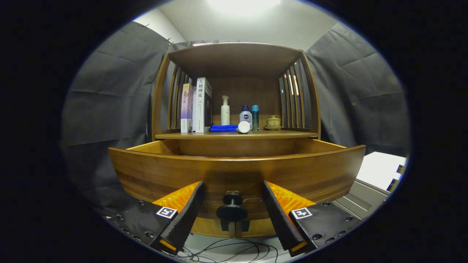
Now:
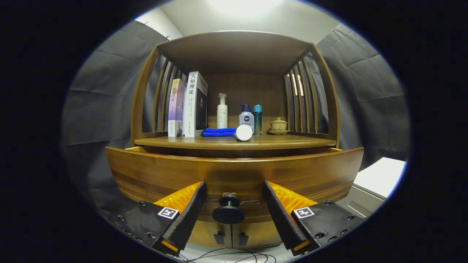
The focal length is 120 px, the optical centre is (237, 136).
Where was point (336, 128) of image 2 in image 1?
[317, 122]
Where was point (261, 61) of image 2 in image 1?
[258, 67]
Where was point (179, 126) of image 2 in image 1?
[190, 124]
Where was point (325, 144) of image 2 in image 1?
[308, 136]
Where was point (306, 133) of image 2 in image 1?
[296, 128]
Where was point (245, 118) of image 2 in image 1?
[245, 116]
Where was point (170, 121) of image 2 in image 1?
[183, 119]
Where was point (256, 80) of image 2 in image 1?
[253, 83]
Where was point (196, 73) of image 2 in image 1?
[203, 79]
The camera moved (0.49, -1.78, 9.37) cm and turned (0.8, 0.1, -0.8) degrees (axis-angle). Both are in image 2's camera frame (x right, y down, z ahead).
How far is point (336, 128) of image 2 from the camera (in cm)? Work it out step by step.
Match in image 1: (317, 122)
Lens distortion: too large to triangulate
Depth by eye: about 22.9 cm
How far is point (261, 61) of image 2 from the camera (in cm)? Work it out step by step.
Match in image 1: (258, 67)
Lens distortion: too large to triangulate
Depth by eye: about 42.1 cm
